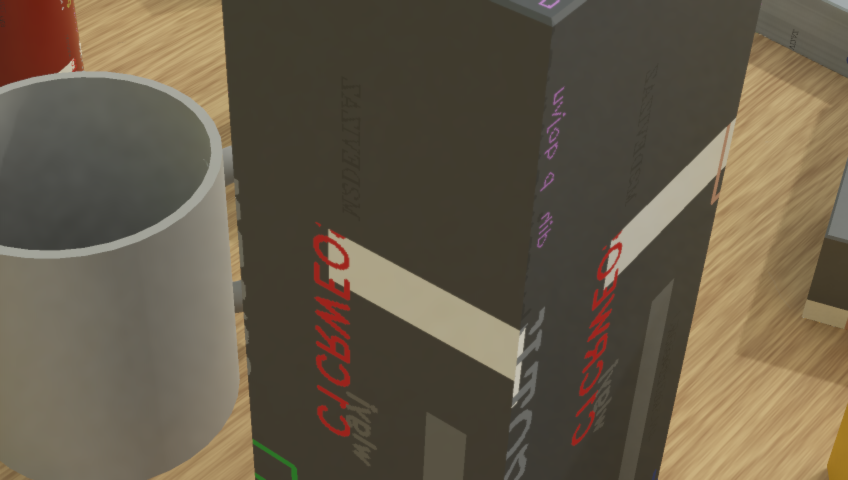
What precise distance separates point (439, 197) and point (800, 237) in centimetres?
29.6

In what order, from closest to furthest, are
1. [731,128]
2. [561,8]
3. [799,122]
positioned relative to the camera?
[561,8]
[731,128]
[799,122]

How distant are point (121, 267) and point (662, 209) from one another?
14.8 cm

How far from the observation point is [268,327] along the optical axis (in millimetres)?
296

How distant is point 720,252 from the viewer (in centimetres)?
50.0

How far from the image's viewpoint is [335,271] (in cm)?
27.1

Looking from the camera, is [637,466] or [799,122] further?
[799,122]

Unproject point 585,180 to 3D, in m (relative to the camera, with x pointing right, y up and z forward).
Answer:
(0.027, 0.010, 0.242)

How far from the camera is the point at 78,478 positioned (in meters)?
0.41

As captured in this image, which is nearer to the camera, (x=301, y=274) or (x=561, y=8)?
(x=561, y=8)

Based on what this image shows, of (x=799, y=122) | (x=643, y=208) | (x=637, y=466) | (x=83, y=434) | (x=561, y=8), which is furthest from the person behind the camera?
(x=799, y=122)

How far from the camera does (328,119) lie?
249mm

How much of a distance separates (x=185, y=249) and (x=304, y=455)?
84mm

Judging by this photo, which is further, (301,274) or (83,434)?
(83,434)

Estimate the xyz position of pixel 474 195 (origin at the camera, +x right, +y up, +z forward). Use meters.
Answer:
(0.008, 0.007, 0.236)

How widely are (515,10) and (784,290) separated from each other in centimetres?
30.2

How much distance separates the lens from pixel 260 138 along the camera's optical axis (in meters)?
0.26

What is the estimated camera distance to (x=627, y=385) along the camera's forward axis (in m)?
0.31

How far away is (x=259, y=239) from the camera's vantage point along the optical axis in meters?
0.28

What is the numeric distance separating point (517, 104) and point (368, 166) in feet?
0.13

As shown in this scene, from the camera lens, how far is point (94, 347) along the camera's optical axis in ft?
1.24

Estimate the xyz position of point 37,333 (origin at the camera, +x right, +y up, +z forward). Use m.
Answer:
(-0.100, -0.024, 0.372)

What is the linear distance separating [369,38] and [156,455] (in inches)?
8.48
